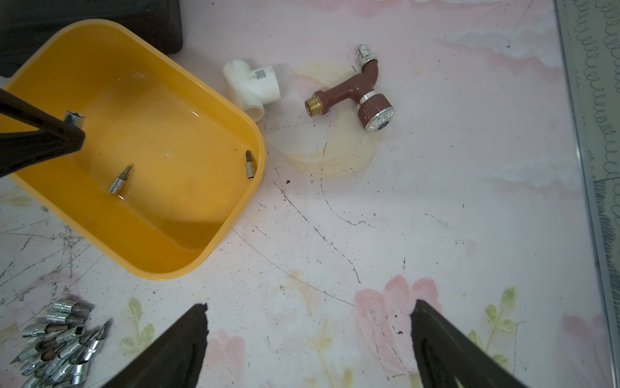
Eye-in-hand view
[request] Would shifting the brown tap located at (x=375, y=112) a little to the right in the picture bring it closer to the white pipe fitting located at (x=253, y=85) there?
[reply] no
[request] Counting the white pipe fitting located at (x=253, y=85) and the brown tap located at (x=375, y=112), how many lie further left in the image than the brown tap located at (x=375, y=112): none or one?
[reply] one
